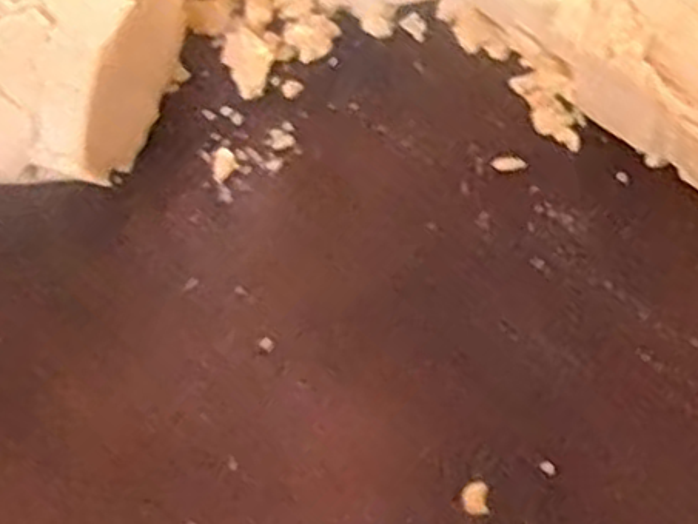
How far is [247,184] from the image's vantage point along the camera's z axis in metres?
0.818

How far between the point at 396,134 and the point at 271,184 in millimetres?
108

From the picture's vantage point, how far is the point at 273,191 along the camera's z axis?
822mm

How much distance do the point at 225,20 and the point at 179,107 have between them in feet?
0.295

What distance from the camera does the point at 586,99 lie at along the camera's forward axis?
769 millimetres

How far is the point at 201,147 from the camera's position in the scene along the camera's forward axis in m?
0.832

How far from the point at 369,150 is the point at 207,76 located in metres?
0.159

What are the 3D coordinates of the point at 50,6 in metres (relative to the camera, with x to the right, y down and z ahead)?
(-0.227, -0.194, 0.773)

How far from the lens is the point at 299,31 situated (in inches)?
34.22

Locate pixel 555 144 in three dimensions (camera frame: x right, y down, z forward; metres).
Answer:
(0.160, -0.092, 0.785)

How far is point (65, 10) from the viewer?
0.766 meters

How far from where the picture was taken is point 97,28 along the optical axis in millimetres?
750

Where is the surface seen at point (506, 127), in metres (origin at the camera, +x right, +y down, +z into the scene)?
(0.124, -0.107, 0.797)

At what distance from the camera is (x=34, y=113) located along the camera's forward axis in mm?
732

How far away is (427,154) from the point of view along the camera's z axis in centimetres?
81.2
